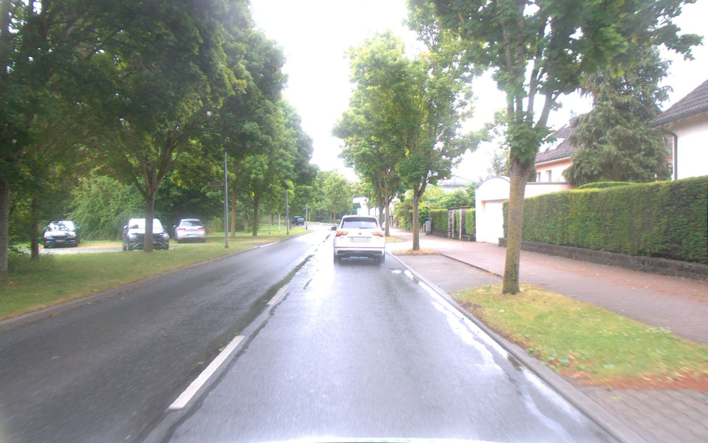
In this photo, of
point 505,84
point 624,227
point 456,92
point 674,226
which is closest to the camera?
point 505,84

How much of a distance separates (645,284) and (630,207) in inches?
181

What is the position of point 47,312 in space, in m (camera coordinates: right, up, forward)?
(-4.78, -1.38, 9.10)

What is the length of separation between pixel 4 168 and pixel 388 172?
34.7 metres

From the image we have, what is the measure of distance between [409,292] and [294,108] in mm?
38972

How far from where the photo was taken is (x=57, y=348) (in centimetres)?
703

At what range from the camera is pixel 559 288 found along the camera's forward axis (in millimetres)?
11876

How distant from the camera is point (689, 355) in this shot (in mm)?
6028

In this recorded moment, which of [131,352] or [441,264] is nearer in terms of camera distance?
[131,352]

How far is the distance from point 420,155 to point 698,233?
45.8 ft

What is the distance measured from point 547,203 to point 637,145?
844 cm

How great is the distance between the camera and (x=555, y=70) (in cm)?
1098

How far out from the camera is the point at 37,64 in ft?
40.6

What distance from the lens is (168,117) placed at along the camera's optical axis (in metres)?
17.7

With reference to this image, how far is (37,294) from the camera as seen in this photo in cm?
1112

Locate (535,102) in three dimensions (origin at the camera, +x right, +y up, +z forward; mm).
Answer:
(3353, 2085, 11341)

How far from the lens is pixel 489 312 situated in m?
9.35

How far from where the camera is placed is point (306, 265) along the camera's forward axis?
19.6 meters

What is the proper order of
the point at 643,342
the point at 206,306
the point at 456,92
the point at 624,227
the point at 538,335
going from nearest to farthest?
1. the point at 643,342
2. the point at 538,335
3. the point at 206,306
4. the point at 624,227
5. the point at 456,92

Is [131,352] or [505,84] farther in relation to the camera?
[505,84]

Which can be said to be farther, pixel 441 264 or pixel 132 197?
pixel 132 197

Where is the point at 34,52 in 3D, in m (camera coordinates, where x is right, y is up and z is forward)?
(-6.41, 3.10, 11.75)

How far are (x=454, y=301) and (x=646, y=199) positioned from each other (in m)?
6.95
